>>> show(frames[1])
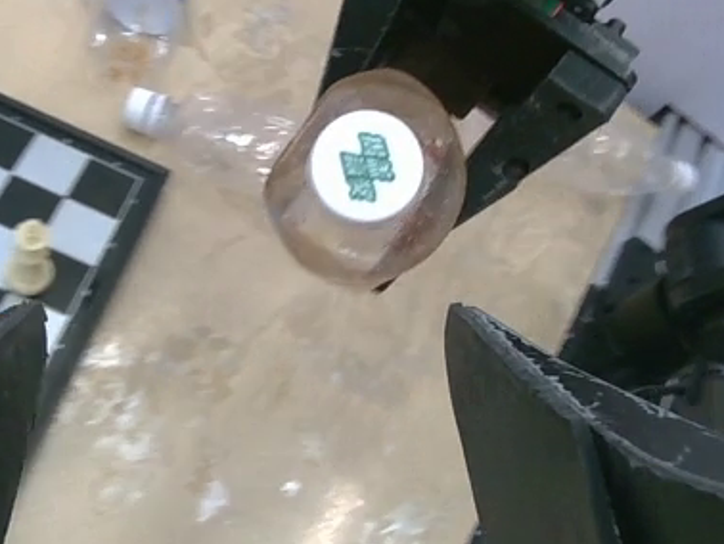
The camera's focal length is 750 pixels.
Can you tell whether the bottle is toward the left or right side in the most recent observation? Left
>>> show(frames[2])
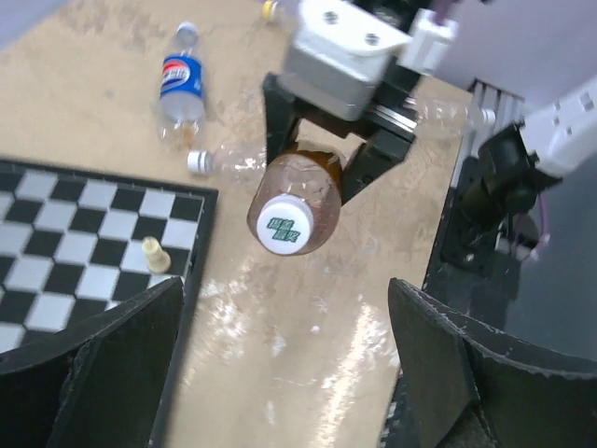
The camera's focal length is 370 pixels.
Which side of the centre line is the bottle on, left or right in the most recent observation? Left
